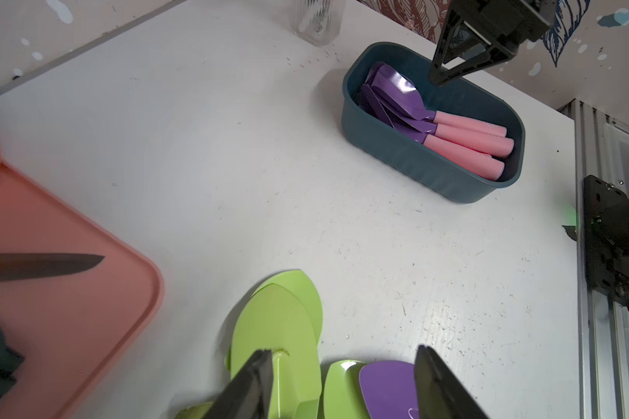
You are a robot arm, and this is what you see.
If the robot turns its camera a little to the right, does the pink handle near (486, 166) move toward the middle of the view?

Yes

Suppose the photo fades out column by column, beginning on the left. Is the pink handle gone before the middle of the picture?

No

